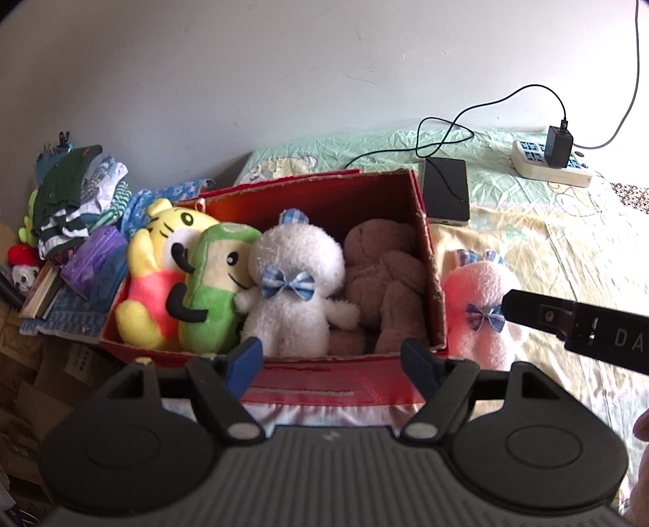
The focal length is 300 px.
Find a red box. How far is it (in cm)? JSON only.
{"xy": [430, 260], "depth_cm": 21.2}
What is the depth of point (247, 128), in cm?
61.6
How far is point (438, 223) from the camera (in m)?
0.41
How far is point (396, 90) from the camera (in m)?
0.53
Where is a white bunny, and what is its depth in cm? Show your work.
Position in the image: (296, 284)
Edge pixels: (250, 252), (329, 329)
Span in pixels = sqrt((329 - 250)^2 + (329 - 252)^2) = 110 px
Actual span: about 8.8 cm
Depth = focal length * actual span / span in pixels = 300 * 8.8 / 110 = 24.0 cm
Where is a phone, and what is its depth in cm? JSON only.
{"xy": [446, 191], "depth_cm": 43.8}
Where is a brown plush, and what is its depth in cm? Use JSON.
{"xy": [385, 280], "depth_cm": 24.6}
